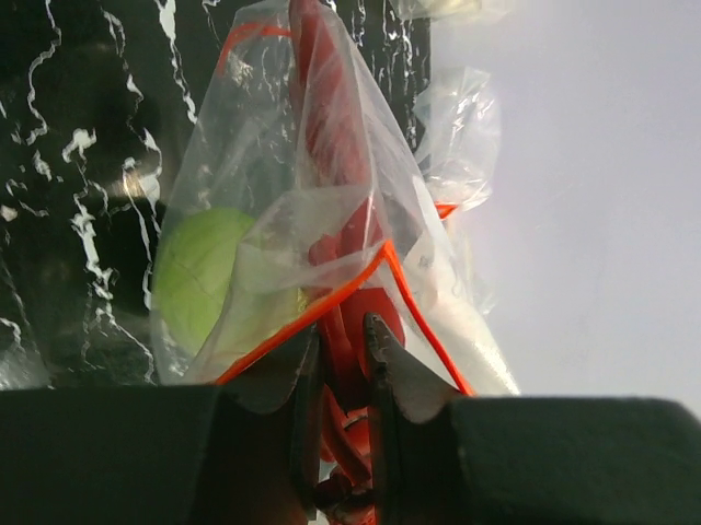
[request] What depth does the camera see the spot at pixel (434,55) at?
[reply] about 569 millimetres
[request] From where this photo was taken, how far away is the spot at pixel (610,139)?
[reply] about 525 millimetres
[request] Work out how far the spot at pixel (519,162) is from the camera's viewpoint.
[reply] about 594 millimetres
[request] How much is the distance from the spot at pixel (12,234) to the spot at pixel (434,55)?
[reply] about 524 millimetres
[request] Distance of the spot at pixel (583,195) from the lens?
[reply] about 562 millimetres
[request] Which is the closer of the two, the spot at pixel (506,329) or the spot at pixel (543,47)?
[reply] the spot at pixel (543,47)
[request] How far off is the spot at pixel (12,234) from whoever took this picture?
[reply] about 224 millimetres
